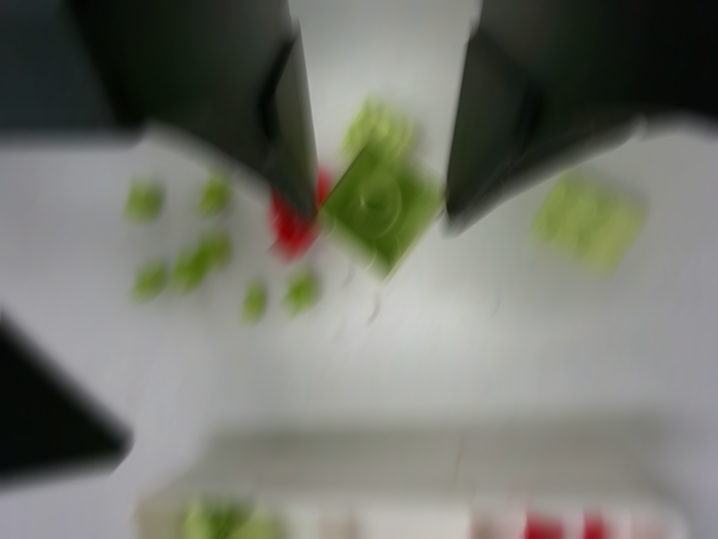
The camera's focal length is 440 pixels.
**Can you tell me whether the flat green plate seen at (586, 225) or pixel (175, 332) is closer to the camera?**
It's the flat green plate seen at (586, 225).

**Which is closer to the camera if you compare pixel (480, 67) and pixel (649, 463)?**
Pixel (480, 67) is nearer.

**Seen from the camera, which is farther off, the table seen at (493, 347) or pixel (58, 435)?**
My answer is the table seen at (493, 347).

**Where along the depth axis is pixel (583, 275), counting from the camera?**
Somewhere near 24 cm.

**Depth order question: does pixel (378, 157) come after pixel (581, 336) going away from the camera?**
Nope

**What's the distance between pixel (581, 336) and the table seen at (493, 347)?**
~5 cm

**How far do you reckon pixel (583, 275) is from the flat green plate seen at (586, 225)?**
~3 cm

